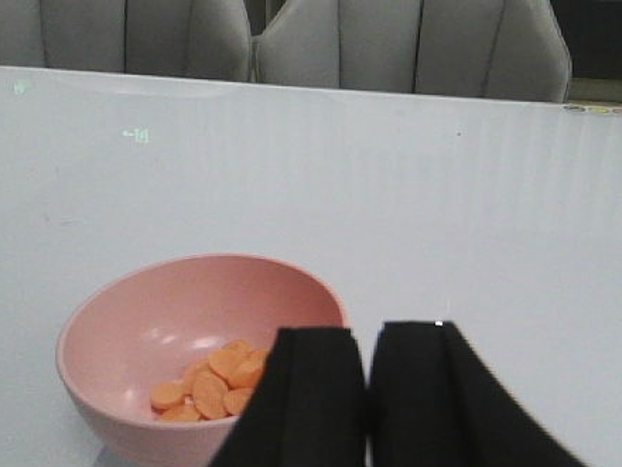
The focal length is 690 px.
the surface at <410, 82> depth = 1.151m.
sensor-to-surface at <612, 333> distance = 0.443m.
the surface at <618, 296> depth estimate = 0.478m.
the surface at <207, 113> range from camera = 0.800m.
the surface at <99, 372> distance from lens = 0.363m.
